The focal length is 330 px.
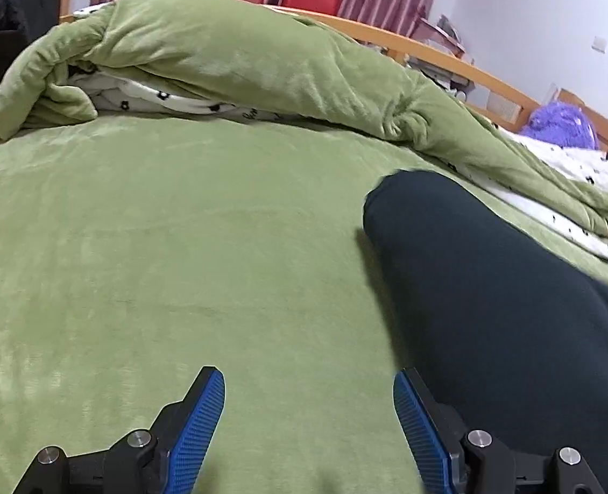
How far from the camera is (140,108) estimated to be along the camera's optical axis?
23.00 inches

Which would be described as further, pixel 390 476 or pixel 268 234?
pixel 268 234

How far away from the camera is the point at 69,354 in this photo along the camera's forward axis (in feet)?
0.623

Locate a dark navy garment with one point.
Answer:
[502, 301]

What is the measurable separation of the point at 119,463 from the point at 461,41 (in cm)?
252.5

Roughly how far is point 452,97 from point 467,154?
0.695 feet

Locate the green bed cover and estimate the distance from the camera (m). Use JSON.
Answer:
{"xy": [125, 264], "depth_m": 0.272}

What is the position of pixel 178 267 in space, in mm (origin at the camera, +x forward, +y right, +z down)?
(283, -113, 16)

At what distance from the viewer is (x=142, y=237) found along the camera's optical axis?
0.304m

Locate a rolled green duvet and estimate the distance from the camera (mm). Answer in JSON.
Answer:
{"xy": [233, 60], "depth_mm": 514}

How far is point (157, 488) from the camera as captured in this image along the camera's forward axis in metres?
0.054

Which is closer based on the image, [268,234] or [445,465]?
[445,465]

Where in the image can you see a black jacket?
[7,21]

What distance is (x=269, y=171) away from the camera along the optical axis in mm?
459

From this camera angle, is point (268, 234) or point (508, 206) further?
point (508, 206)

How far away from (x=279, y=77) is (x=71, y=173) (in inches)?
15.02

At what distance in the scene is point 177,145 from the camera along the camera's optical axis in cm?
48.4

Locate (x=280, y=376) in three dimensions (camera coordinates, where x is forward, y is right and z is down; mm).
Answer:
(219, -17, 91)

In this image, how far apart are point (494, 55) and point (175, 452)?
7.539 ft

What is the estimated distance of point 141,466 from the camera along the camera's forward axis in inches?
2.34

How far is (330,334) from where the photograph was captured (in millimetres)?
258
